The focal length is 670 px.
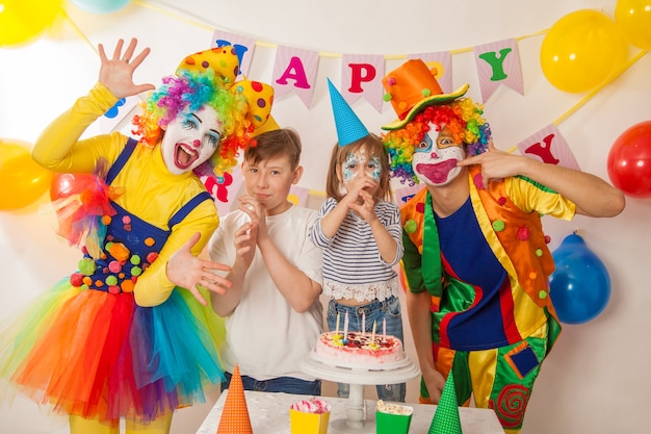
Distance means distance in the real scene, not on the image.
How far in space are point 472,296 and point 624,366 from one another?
3.80 feet

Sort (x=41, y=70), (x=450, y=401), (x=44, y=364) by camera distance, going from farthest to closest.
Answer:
1. (x=41, y=70)
2. (x=44, y=364)
3. (x=450, y=401)

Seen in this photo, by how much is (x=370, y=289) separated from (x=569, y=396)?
1.47 meters

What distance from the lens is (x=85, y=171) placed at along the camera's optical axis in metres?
2.17

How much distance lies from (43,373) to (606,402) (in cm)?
250

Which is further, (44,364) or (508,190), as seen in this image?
(508,190)

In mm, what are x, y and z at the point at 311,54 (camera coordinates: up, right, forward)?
(745, -64, 3098)

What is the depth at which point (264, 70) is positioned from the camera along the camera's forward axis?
3.12 meters

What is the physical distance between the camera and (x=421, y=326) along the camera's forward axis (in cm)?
258

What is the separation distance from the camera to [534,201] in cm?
233

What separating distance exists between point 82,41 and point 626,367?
293 cm

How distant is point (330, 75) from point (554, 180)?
1304mm

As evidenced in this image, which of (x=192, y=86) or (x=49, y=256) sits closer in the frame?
(x=192, y=86)

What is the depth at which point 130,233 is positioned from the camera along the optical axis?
2189mm

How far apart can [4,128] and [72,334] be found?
1.49 meters

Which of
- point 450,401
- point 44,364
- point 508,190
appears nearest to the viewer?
point 450,401

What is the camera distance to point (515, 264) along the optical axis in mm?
2375

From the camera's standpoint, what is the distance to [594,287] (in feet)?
9.37

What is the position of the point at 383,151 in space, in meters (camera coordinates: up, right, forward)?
(0.24, 0.21, 2.46)

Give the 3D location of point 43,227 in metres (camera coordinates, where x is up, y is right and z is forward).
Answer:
(-0.05, -1.29, 3.09)

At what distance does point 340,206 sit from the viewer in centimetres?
228

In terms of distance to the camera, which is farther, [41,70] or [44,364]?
[41,70]

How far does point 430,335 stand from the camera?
2568mm
